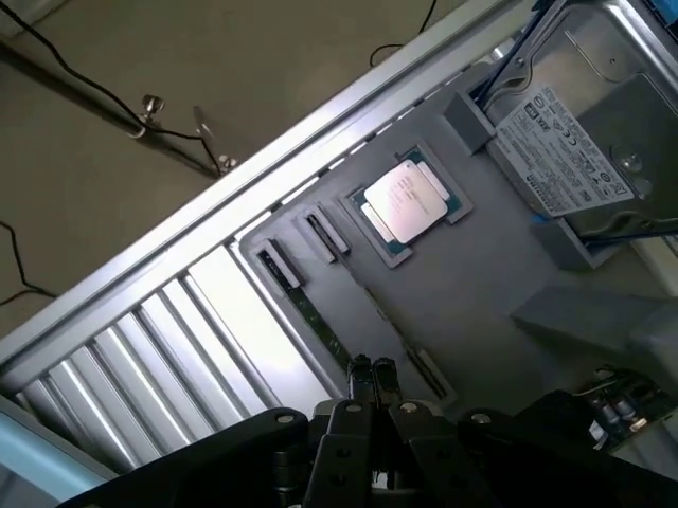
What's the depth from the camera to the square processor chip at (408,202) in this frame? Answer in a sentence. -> The range from the camera to the square processor chip at (408,202) is 257 millimetres.
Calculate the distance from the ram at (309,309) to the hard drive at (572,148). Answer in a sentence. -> The straight-line distance between the ram at (309,309) and the hard drive at (572,148) is 165 millimetres.
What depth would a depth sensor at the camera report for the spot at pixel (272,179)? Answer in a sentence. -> The photo places the spot at pixel (272,179) at a depth of 282 millimetres.
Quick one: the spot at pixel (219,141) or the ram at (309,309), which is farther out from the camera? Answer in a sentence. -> Between the ram at (309,309) and the spot at pixel (219,141), the greater distance from the camera belongs to the spot at pixel (219,141).
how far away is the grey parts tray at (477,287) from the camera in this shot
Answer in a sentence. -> Relative to the camera, the grey parts tray at (477,287) sits at a depth of 266 millimetres.
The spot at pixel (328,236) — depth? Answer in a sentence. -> Relative to the camera, the spot at pixel (328,236) sits at a depth of 252 millimetres.
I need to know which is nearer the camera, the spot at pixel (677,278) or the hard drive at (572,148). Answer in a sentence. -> In this photo, of the spot at pixel (677,278) and the hard drive at (572,148), the one closer to the camera is the hard drive at (572,148).
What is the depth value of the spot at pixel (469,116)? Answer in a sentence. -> As far as I can tell, the spot at pixel (469,116) is 241 millimetres from the camera.
